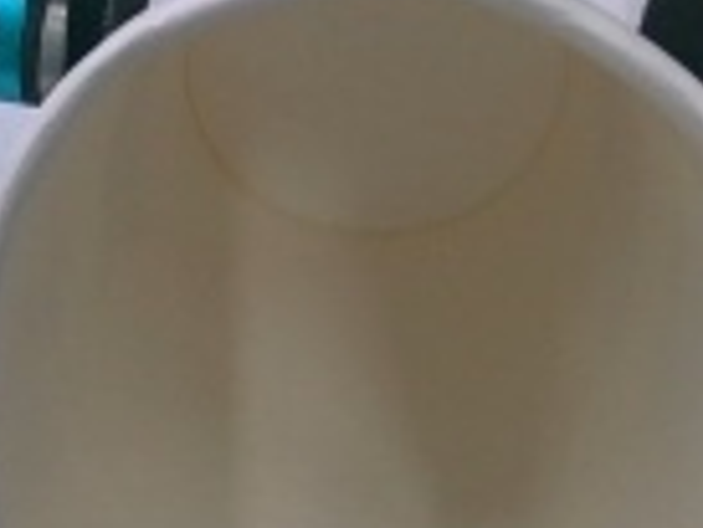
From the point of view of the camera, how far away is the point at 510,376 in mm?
129

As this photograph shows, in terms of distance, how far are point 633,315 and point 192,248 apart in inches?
2.36

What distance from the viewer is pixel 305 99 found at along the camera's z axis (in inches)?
6.20

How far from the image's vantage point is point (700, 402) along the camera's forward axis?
0.306ft

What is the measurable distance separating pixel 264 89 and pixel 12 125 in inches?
3.81

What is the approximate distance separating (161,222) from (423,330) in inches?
1.51

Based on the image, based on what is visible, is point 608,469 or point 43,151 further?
point 608,469

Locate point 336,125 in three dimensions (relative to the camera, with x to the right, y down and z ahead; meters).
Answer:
(-0.003, -0.020, 0.161)

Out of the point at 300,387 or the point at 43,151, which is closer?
the point at 43,151

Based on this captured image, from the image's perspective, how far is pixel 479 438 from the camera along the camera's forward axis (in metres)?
0.125

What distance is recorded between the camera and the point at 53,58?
11.2 centimetres

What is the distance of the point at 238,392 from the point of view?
5.20 inches

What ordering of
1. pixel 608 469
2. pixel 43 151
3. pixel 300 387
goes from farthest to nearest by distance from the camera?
pixel 300 387, pixel 608 469, pixel 43 151

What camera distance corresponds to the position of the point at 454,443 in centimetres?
12.7

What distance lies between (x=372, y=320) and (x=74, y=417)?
2.40 inches

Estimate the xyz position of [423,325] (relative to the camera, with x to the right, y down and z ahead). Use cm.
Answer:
(0.9, 0.8, 15.0)

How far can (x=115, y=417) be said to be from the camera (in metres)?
0.107

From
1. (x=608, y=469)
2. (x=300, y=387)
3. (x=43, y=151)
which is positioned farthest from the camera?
(x=300, y=387)

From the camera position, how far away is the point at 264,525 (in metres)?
0.116

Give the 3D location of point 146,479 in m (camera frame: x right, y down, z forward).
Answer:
(-0.020, 0.021, 0.108)

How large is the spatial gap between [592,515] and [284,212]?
0.254 feet
